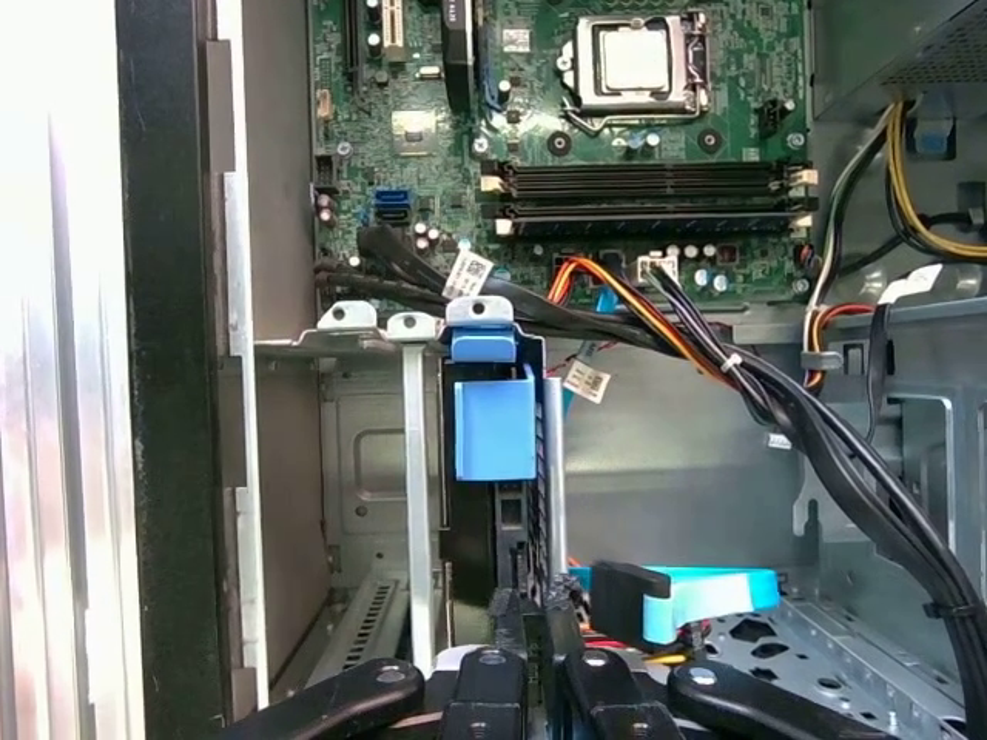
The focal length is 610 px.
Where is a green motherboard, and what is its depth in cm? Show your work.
Pixel: (389, 134)
Endpoints: (315, 153), (807, 153)
Size in pixels = 807 - 315 = 492 px
Physical size ≈ 24.4 cm
Depth = focal length × physical size / size in pixels = 610 × 24.4 / 492 = 30.3 cm
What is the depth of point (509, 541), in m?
0.165
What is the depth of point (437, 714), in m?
0.102
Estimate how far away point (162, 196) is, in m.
0.139
